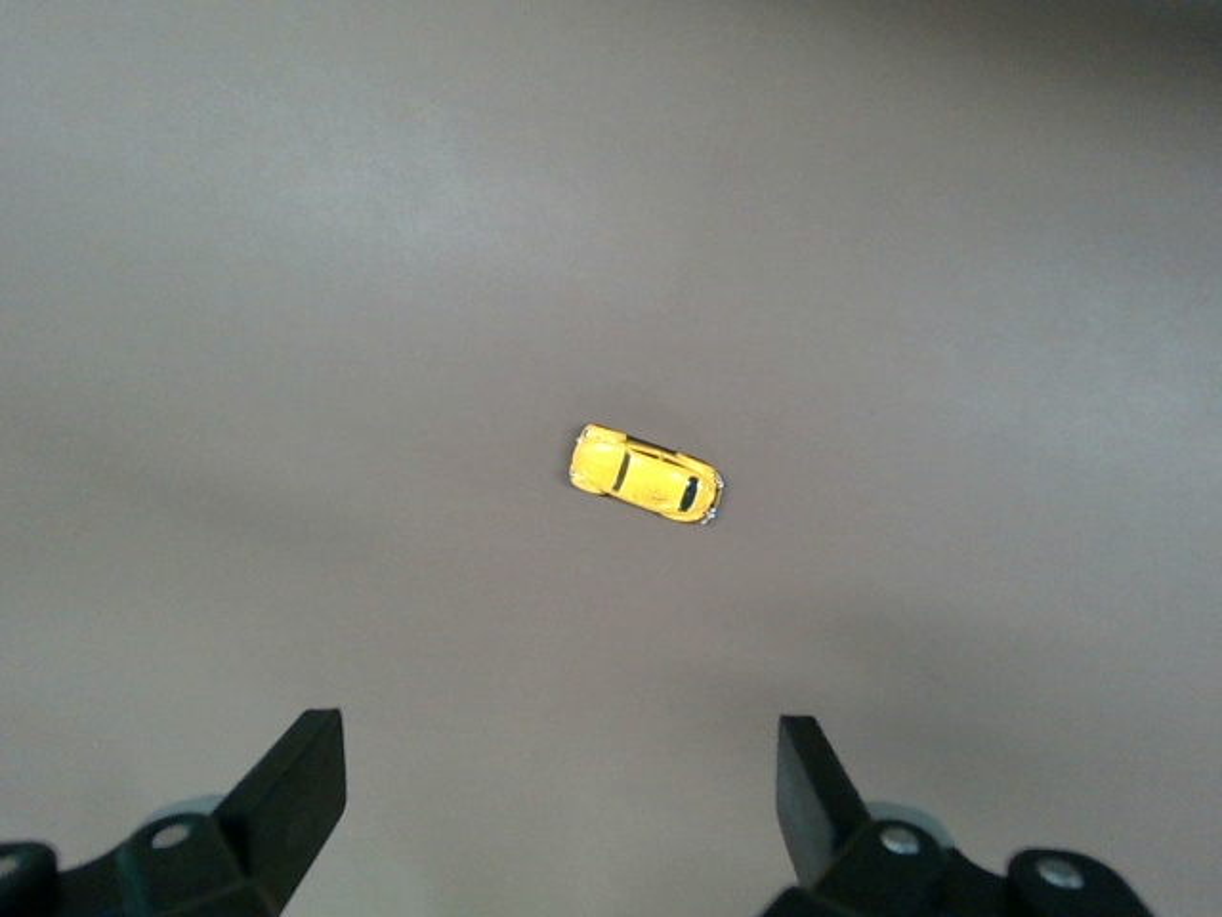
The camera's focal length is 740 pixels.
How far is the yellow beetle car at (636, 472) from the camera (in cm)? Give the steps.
Real span ≈ 10.9 cm
Opposite edges: (573, 451), (718, 499)
Span in the image = √((718 - 573)² + (499 - 451)²) = 153 px
Distance from the camera = focal length × real span / span in the image = 740 × 10.9 / 153 = 52.7 cm
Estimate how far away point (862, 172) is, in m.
0.518
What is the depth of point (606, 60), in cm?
52.0
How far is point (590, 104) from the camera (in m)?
0.524
